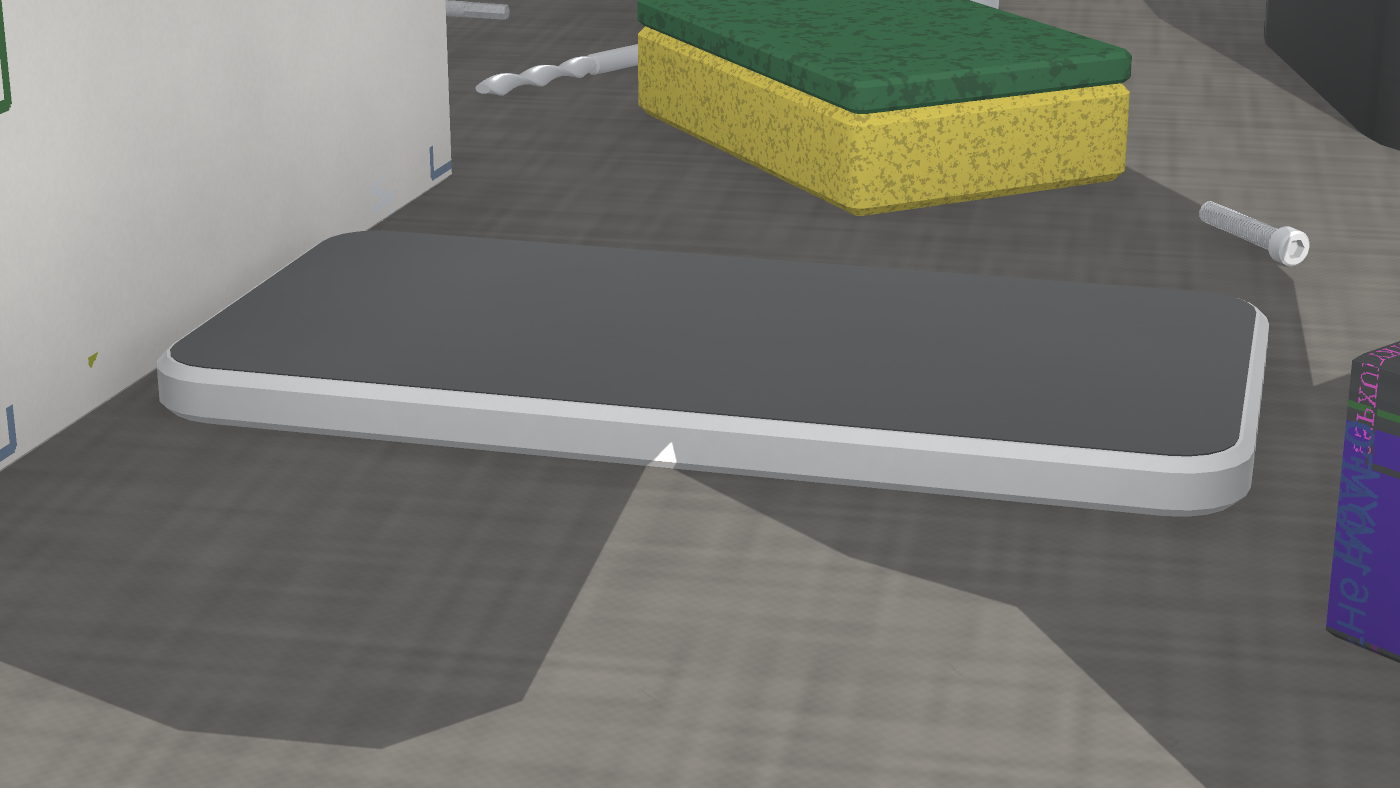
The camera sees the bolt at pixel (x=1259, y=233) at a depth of 41.0 centimeters.
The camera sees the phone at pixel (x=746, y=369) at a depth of 33.2 centimeters.
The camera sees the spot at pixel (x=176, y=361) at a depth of 33.6 centimeters.
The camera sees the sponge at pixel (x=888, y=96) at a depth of 42.7 centimeters.
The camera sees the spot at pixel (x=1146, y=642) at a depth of 27.0 centimeters.
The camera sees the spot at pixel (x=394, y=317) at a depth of 35.4 centimeters.
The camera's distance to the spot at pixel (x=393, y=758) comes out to 24.5 centimeters.
